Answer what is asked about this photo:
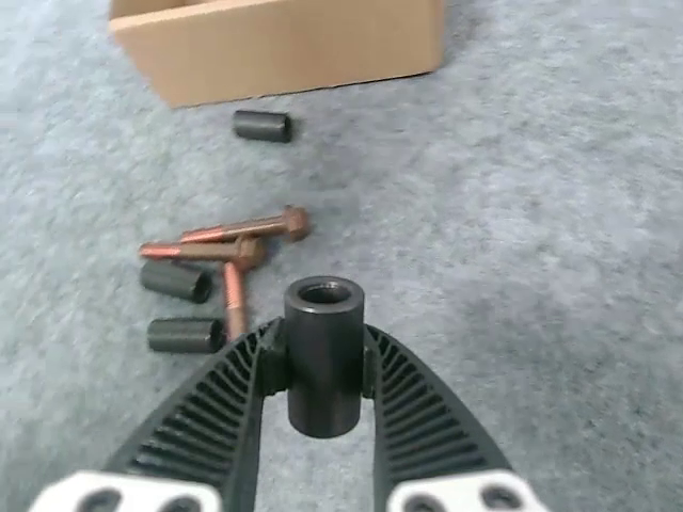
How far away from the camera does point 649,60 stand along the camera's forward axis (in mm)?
279

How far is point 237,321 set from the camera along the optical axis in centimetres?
24.8

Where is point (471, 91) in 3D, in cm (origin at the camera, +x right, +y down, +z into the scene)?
(8.1, -9.6, 29.3)

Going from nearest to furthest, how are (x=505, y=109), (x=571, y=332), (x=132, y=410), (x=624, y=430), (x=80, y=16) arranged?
1. (x=624, y=430)
2. (x=571, y=332)
3. (x=132, y=410)
4. (x=505, y=109)
5. (x=80, y=16)

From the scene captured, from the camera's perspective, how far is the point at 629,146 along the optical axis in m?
0.26

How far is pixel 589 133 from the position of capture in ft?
0.87

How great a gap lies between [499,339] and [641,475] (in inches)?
2.94

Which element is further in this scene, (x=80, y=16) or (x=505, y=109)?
(x=80, y=16)

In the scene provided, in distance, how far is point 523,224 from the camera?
24.9cm

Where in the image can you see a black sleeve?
[323, 301]

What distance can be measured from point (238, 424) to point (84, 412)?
0.645 ft

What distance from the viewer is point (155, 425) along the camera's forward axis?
0.09 metres

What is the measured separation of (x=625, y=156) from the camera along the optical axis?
0.26 metres

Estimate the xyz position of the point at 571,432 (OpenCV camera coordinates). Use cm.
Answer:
(9.9, 7.7, 20.5)

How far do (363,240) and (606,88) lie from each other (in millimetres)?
164

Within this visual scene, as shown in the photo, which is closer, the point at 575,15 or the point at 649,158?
the point at 649,158

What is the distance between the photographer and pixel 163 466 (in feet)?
0.27

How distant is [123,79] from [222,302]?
20.0cm
